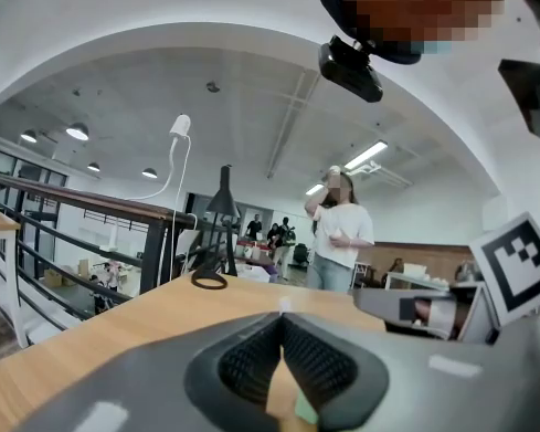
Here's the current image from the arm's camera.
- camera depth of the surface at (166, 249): 64.4 cm
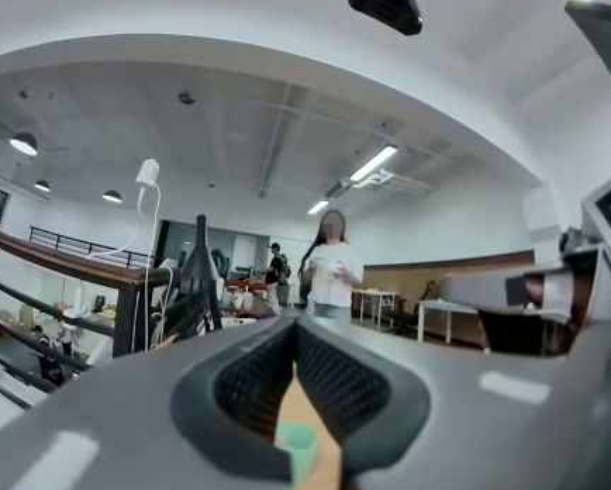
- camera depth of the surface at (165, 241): 501.4 cm
